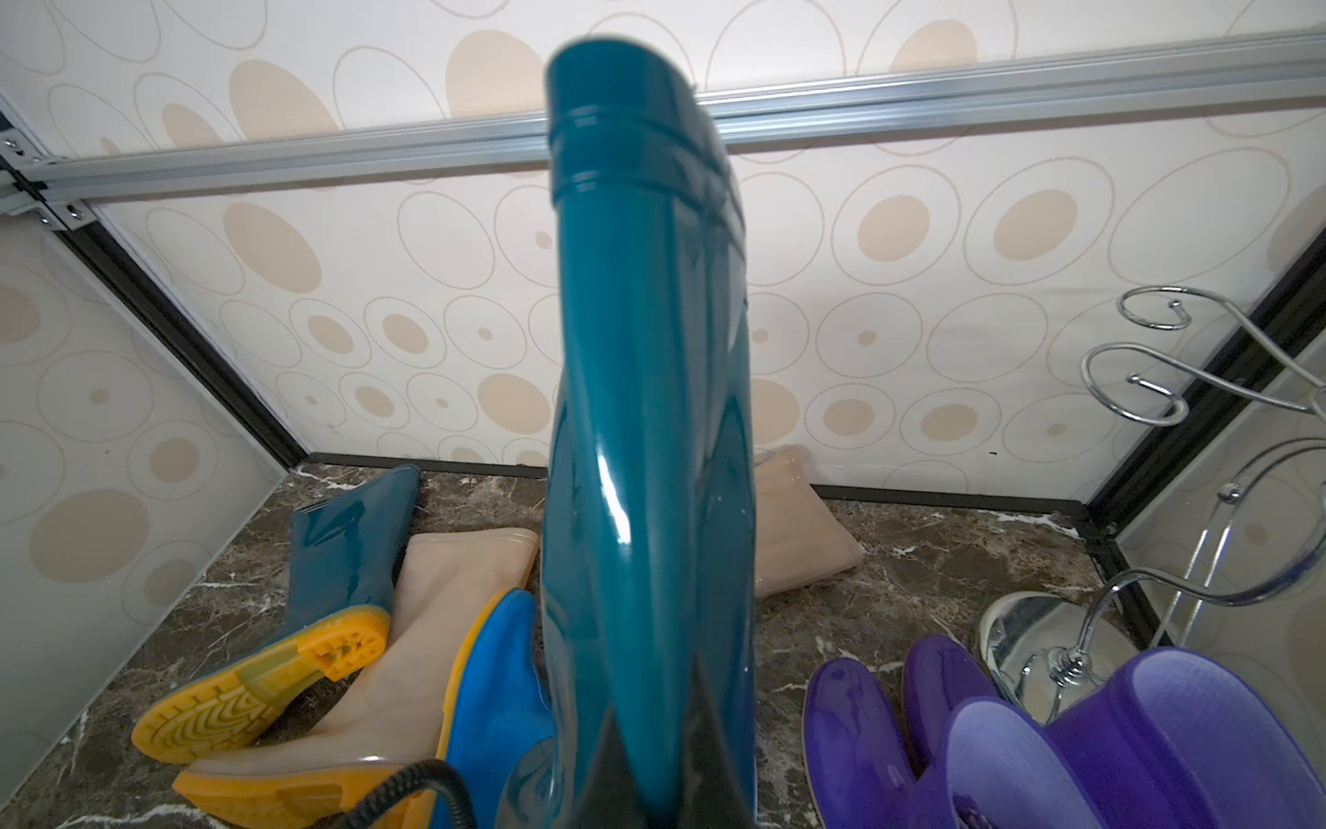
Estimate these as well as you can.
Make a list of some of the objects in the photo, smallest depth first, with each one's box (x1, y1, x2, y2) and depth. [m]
1. purple rubber boot: [895, 698, 1105, 829], 0.190 m
2. purple rubber boot: [803, 658, 914, 829], 0.354 m
3. blue rubber boot: [428, 590, 553, 829], 0.417 m
4. purple rubber boot: [902, 635, 999, 772], 0.421 m
5. beige rubber boot: [173, 529, 539, 829], 0.432 m
6. beige rubber boot: [754, 446, 863, 598], 0.526 m
7. blue rubber boot: [132, 465, 420, 764], 0.575 m

